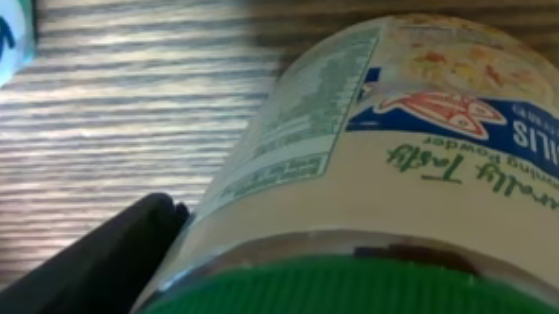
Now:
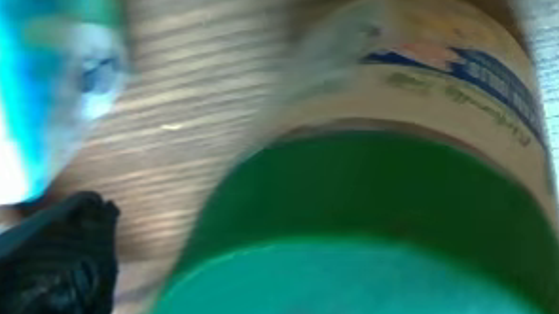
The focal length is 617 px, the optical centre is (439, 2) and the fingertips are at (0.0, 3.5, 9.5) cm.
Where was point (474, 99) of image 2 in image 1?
[525, 184]
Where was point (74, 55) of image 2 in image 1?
out of view
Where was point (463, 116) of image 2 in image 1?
[508, 218]
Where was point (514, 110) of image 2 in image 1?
out of view
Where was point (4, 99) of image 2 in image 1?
out of view
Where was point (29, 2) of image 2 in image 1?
out of view
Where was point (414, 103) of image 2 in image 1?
[430, 199]
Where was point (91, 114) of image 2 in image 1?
out of view
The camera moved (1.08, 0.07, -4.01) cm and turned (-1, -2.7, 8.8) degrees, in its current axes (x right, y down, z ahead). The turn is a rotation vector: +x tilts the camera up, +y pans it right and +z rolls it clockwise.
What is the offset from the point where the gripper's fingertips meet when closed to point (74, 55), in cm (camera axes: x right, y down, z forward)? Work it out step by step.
Same point in image 1: out of view, so can't triangulate
Depth ≈ 13.4 cm
Right of the camera = (x − centre x) × depth ÷ focal length = (74 − 439) × 13.4 ÷ 617 = -7.9 cm
Down from the camera = (y − centre y) × depth ÷ focal length = (55 − 2) × 13.4 ÷ 617 = 1.2 cm
From the fingertips = (right, down, depth) − fingertips = (-7.9, 1.2, 13.4) − (0.0, 3.5, 9.5) = (-7.9, -2.3, 3.9) cm
Between the fingers? no
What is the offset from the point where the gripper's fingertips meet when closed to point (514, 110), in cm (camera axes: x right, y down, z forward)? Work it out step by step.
Same point in image 1: out of view, so can't triangulate
Depth ≈ 11.3 cm
Right of the camera = (x − centre x) × depth ÷ focal length = (514 − 439) × 11.3 ÷ 617 = 1.4 cm
Down from the camera = (y − centre y) × depth ÷ focal length = (110 − 2) × 11.3 ÷ 617 = 2.0 cm
From the fingertips = (right, down, depth) − fingertips = (1.4, 2.0, 11.3) − (0.0, 3.5, 9.5) = (1.4, -1.5, 1.8) cm
Between the fingers? no
